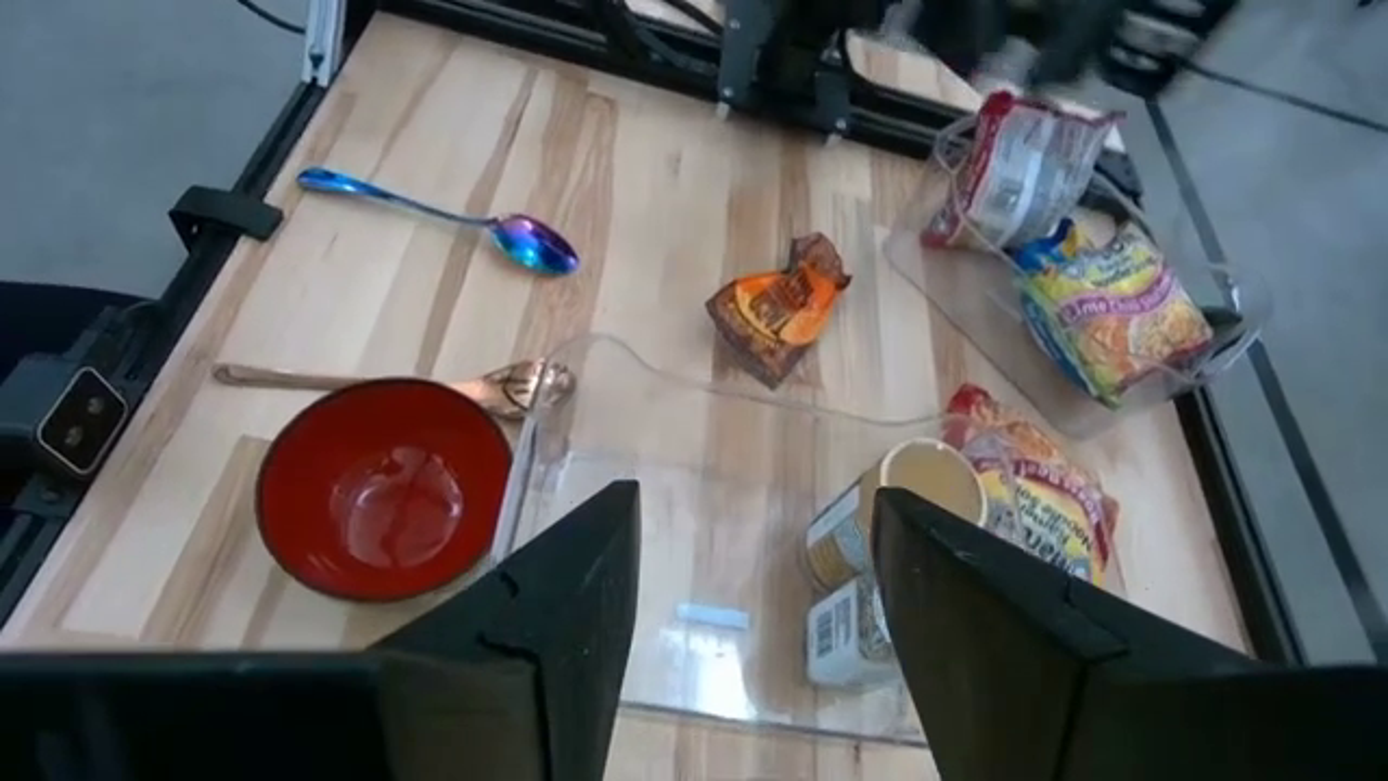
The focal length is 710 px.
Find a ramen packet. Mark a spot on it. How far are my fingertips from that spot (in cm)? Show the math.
Where the fingertips would meet: pixel (762, 513), depth ≈ 10.9 cm
Ramen packet: pixel (1063, 519), depth ≈ 44.8 cm
Ahead = object depth - fingertip depth = 44.8 - 10.9 = 33.9 cm
Right of the fingertips ≈ 22.6 cm
Down from the fingertips ≈ 6.2 cm
Total distance = √(ahead² + right² + down²) = √(33.9² + 22.6² + 6.2²) = 41.2 cm
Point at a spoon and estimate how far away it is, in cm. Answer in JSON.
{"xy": [528, 239], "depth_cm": 48.8}
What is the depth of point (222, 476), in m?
0.377
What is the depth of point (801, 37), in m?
0.599
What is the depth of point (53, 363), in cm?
33.4
